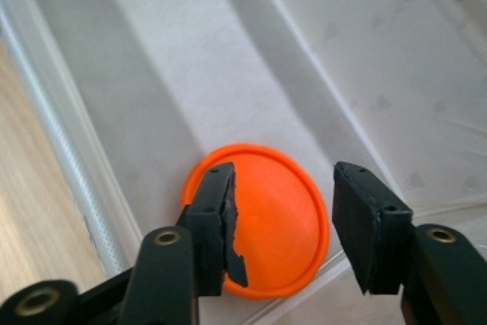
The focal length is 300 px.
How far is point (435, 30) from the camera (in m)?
0.241
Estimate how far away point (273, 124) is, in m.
0.332
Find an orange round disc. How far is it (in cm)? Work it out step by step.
Pixel: (272, 220)
Edge pixels: (223, 147), (298, 291)
Span in pixels = √((298 - 223)² + (291 - 147)²) = 162 px
Physical span ≈ 14.8 cm
Depth = focal length · physical span / span in pixels = 300 · 14.8 / 162 = 27.4 cm
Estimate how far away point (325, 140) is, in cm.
34.1
